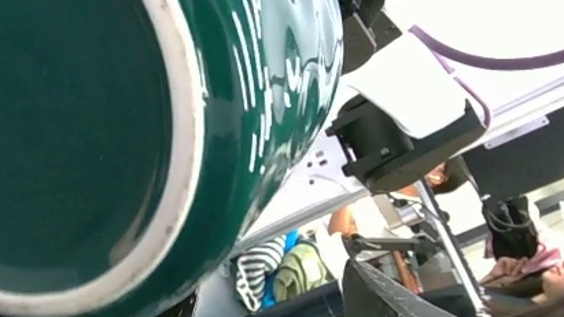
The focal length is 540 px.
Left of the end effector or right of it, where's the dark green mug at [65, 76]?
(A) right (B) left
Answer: (B)
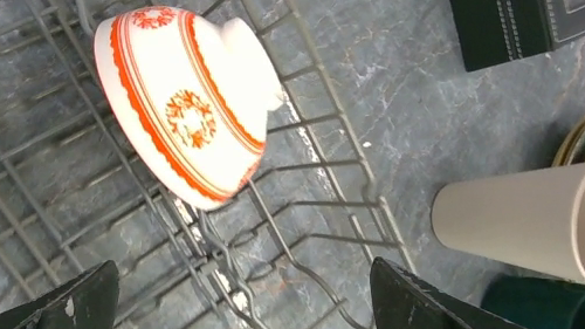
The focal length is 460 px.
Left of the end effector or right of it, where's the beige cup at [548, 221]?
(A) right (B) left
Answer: (A)
